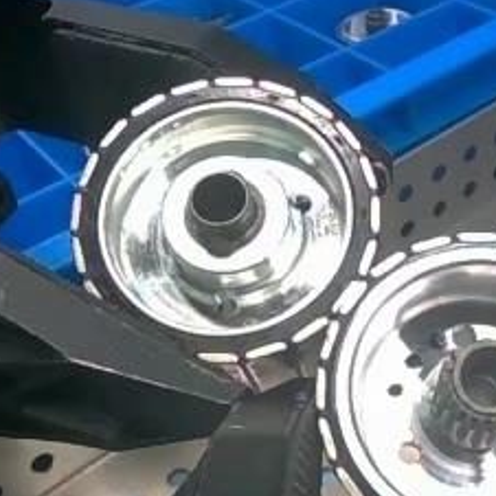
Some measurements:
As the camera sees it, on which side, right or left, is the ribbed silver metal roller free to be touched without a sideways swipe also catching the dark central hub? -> Right.
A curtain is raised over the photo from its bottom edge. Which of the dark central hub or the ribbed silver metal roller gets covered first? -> The ribbed silver metal roller.
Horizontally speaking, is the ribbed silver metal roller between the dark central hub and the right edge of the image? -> Yes.
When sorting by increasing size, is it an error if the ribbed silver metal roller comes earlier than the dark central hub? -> Yes.
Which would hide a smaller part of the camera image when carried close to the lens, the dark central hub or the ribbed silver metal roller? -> The dark central hub.
